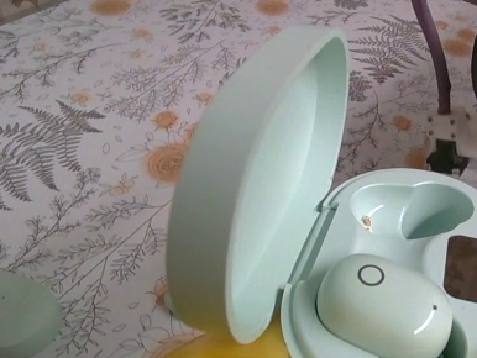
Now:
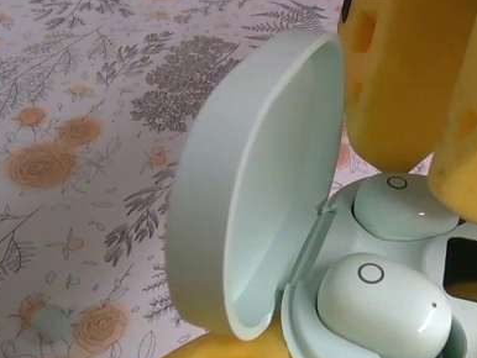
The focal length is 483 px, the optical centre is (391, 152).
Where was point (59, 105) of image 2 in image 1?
[188, 110]
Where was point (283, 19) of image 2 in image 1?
[384, 33]
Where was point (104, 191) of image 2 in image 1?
hidden
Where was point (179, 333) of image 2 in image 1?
hidden
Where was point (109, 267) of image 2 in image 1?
hidden
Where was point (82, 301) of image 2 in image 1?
hidden
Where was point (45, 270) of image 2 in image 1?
hidden
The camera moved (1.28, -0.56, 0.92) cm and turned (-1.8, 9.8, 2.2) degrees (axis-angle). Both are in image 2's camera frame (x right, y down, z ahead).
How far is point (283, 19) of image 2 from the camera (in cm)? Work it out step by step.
In image 1: (384, 33)
Lens distortion: small
Corrected for the turn = (384, 33) rotated by (1.8, -9.8, -2.2) degrees = (295, 16)
Shift in x = 295 − 283 = 12 px
Pixels from centre = 295 − 391 = -96 px
Depth = (focal length × move right − pixels from centre × move ahead) / shift = (483 × 1.28 − (-96) × 0.92) / 12 = (618.24 − (-88.32)) / 12 = 706.56 / 12 = 58.9 cm
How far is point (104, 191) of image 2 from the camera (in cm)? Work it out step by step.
In image 1: hidden, so can't triangulate
Estimated depth ≈ 35.2 cm
